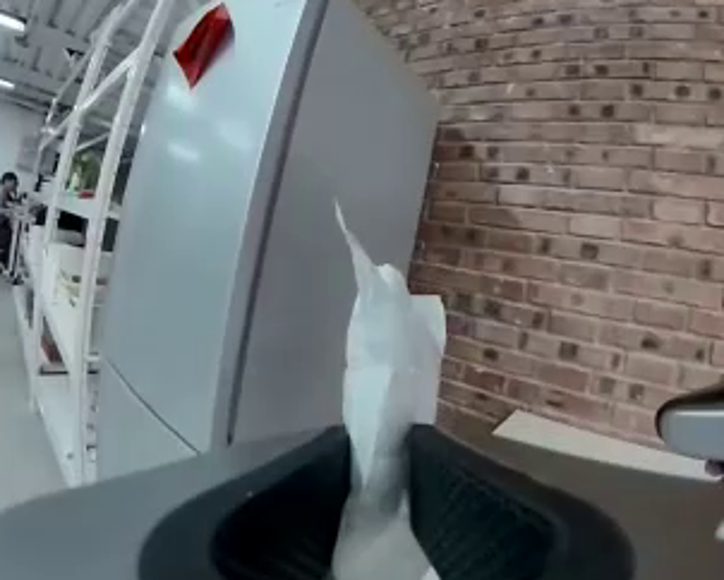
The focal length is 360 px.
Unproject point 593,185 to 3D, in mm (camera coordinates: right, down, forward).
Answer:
(553, -243, 745)

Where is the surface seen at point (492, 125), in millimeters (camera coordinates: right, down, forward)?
(361, -453, 900)

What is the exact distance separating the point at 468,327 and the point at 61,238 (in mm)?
1935

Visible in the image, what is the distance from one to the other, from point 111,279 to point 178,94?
1.471 feet

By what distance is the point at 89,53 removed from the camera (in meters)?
1.54

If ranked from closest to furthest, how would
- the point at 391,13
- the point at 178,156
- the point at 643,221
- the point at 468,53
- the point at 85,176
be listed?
the point at 178,156 → the point at 643,221 → the point at 468,53 → the point at 391,13 → the point at 85,176

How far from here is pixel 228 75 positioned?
54.2 cm

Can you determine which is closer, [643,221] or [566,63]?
[643,221]

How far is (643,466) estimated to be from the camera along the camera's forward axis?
565 mm

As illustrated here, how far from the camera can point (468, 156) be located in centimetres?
94.0

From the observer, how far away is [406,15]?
1092 mm

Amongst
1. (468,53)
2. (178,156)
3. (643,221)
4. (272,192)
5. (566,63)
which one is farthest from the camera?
(468,53)

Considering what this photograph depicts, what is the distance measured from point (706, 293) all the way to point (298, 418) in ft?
2.93

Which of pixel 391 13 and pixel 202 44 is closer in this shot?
pixel 202 44

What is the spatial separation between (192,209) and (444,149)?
2.380ft

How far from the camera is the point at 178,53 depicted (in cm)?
60.0

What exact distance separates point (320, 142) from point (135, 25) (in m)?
1.52

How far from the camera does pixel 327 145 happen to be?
58.9 cm

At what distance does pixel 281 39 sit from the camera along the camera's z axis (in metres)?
0.48

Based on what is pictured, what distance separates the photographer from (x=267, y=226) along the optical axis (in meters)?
0.53

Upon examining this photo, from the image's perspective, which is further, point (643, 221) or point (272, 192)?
point (643, 221)

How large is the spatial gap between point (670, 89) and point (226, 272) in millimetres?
1047

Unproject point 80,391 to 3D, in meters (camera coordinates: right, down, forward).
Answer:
(-0.746, 0.282, 0.824)
